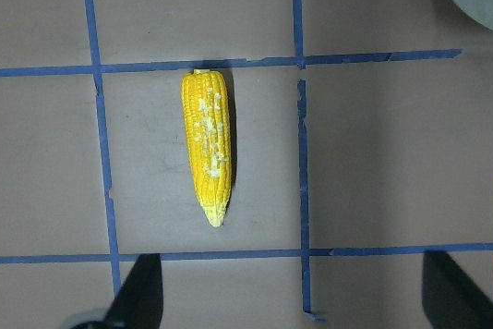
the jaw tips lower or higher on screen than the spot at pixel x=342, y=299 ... higher
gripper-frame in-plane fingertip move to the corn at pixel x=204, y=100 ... 0.069 meters left, 0.033 meters up
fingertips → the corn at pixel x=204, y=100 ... 0.308 meters
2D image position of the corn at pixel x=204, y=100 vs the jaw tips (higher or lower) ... higher
